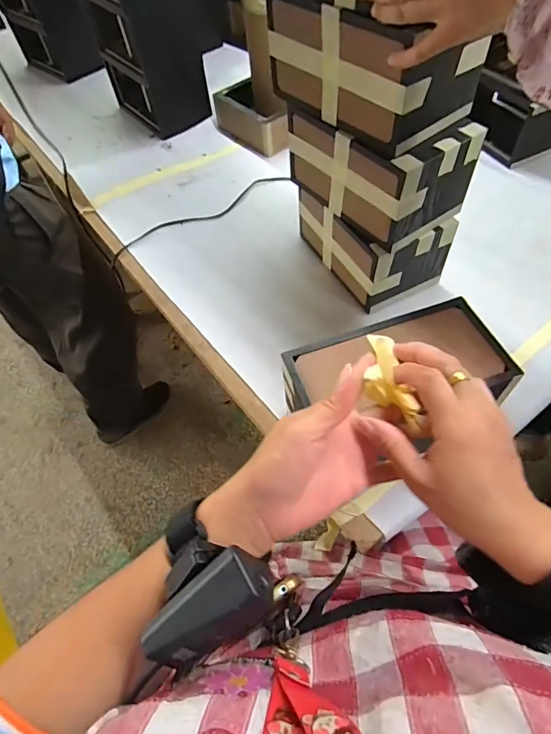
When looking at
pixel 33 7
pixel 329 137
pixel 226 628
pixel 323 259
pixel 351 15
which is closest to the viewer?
pixel 226 628

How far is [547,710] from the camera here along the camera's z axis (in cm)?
17.3

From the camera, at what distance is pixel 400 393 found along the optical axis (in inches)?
11.77

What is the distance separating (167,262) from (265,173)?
287mm

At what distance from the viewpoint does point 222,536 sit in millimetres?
251

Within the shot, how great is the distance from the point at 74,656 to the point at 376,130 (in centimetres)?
52.8

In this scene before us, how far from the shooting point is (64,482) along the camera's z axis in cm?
125.3

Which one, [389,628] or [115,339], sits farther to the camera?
[115,339]

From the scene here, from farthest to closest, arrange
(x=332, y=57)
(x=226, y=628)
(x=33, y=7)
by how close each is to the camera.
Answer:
(x=33, y=7), (x=332, y=57), (x=226, y=628)

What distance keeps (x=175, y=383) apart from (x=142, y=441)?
0.723 ft

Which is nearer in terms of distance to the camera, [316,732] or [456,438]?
[316,732]

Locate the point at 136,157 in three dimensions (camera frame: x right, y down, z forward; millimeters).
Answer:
(-275, -413, 845)

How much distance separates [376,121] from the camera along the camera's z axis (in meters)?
0.46

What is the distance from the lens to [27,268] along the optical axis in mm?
858

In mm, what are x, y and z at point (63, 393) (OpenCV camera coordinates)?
(-703, 90, 1411)

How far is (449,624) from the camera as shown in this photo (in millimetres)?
246

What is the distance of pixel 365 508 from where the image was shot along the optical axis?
46.6 centimetres

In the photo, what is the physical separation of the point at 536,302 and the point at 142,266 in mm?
619

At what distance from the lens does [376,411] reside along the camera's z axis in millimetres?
298

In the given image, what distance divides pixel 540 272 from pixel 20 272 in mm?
953

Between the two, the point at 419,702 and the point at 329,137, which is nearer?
the point at 419,702

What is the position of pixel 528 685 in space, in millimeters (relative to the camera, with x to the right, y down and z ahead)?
(117, 147, 188)

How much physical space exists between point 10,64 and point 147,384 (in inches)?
37.03
